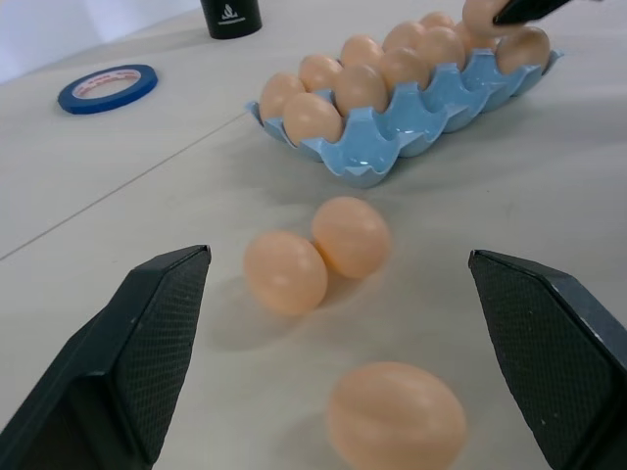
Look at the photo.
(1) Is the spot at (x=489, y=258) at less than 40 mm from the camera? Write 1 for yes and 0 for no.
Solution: 0
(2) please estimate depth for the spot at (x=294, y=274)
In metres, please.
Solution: Approx. 0.18 m
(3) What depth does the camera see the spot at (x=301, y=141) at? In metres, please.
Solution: Approx. 0.26 m
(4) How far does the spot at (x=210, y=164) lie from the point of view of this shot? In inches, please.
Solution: Approx. 12 in
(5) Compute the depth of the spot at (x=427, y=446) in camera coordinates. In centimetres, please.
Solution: Approx. 12 cm
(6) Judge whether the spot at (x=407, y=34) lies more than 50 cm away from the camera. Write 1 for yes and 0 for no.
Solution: 0
